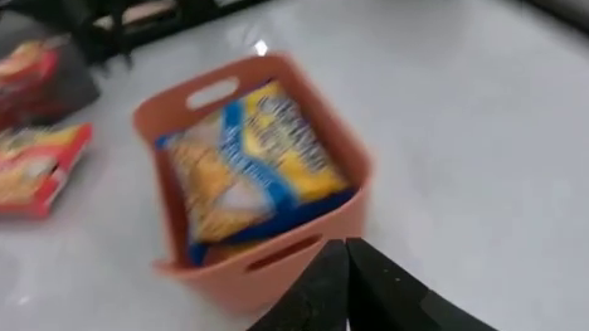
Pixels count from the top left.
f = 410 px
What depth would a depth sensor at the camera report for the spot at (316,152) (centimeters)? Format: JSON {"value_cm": 28.0}
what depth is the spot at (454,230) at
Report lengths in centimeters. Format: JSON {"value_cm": 28.3}
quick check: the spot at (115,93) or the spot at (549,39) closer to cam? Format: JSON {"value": "spot at (549,39)"}
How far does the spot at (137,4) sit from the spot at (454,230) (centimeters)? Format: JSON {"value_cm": 64.4}
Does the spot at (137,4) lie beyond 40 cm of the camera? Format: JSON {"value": true}
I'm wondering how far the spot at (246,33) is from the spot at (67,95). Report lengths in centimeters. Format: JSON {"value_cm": 24.4}
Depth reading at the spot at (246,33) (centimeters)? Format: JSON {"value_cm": 57.5}
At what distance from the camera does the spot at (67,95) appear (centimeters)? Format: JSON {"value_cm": 51.2}
